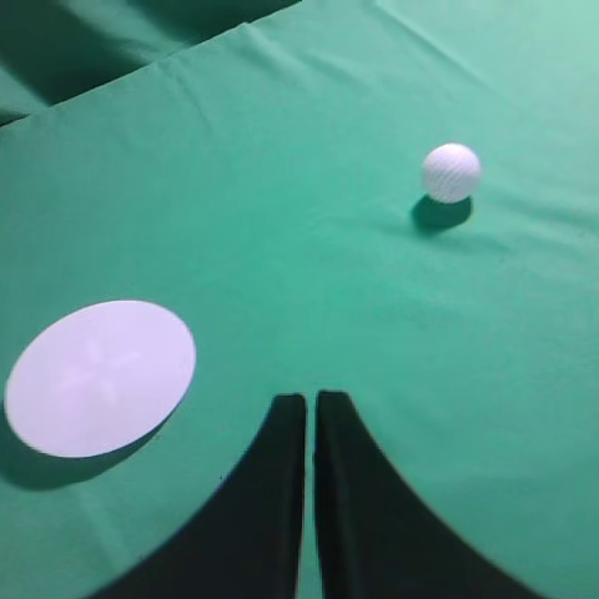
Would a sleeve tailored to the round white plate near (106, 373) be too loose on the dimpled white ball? Yes.
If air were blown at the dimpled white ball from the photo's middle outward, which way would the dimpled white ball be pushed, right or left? Right.
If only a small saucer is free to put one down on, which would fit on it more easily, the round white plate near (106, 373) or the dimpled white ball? The dimpled white ball.
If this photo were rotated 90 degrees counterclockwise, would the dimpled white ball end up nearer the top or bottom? Top.
